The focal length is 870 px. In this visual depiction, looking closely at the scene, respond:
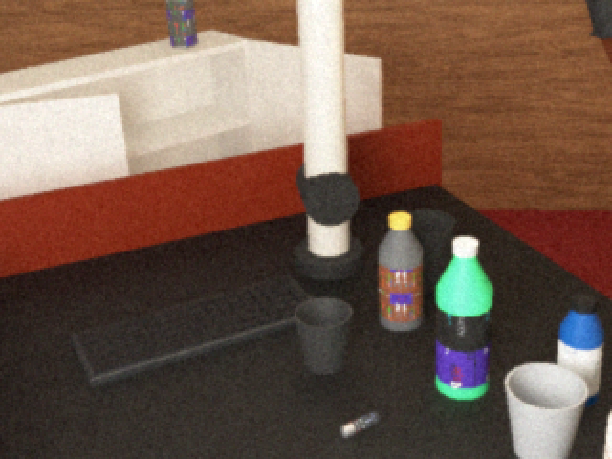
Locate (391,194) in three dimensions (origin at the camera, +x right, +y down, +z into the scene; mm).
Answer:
(169, -71, 1726)

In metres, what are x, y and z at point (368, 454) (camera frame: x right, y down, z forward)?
(0.073, 0.265, 1.037)

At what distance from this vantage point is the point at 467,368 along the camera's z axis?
1.10 m

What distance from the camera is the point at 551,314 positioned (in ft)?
4.24

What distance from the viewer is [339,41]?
1.28 meters

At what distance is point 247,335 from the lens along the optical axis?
126.6 centimetres

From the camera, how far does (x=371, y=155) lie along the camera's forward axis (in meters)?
1.68

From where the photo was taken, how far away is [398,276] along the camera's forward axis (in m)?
1.24

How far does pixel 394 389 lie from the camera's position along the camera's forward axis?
114.8 centimetres

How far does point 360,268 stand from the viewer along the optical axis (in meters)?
1.44

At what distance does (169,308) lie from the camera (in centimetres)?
133.1
